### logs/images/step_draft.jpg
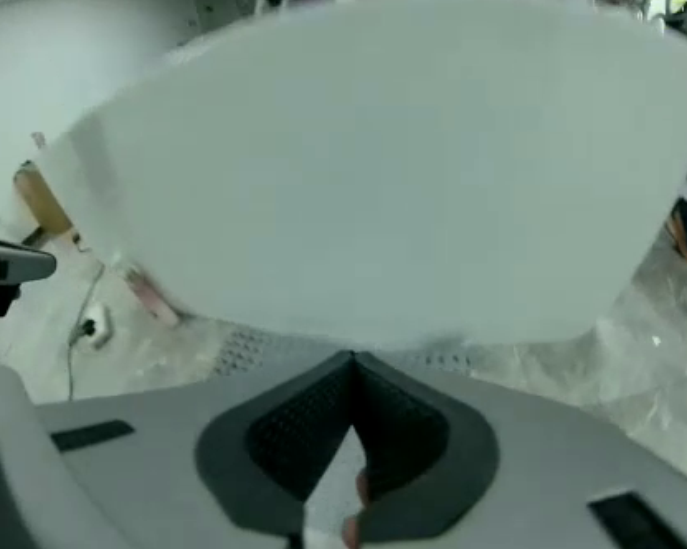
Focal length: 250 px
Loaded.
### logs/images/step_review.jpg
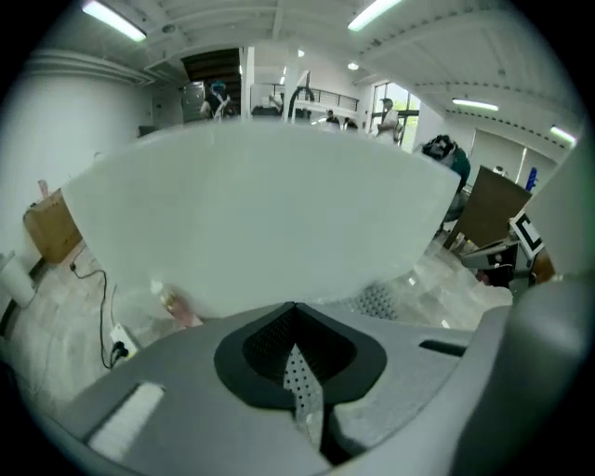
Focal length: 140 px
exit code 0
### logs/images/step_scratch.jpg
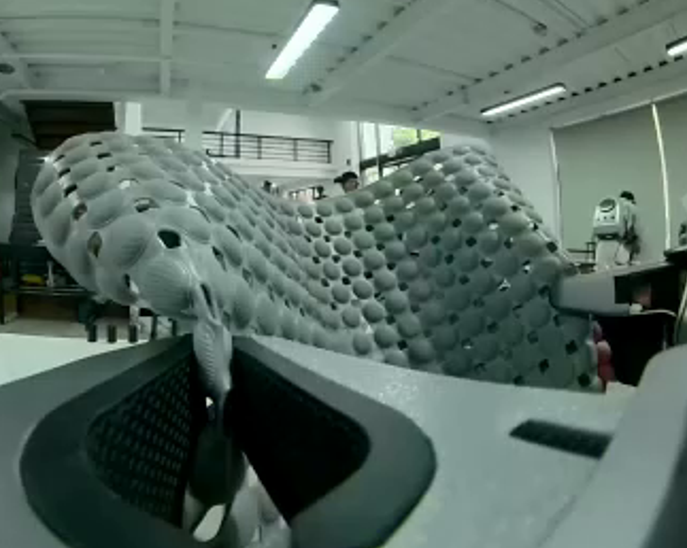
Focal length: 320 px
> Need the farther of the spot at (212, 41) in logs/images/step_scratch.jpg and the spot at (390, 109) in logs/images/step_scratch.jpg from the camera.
My answer is the spot at (390, 109) in logs/images/step_scratch.jpg.
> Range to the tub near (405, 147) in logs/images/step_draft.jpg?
About 268 mm from the camera.
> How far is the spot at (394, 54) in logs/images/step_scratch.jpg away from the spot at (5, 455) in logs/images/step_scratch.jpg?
My estimate is 3713 mm.
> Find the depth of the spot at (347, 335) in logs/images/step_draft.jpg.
578 mm or so.
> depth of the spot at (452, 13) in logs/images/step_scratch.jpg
Estimated at 2233 mm.
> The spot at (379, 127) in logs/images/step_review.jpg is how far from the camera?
2068 mm from the camera.
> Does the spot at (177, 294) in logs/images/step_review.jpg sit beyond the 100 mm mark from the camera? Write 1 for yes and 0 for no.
1
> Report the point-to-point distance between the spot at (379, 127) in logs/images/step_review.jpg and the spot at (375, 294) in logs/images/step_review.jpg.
My estimate is 3040 mm.
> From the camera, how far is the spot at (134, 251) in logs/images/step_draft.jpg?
561 mm from the camera.
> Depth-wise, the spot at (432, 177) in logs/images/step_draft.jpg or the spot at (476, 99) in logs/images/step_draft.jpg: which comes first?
I'd say the spot at (476, 99) in logs/images/step_draft.jpg.
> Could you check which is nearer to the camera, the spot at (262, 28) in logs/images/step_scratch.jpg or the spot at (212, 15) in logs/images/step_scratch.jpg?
It looks like the spot at (212, 15) in logs/images/step_scratch.jpg is nearer.
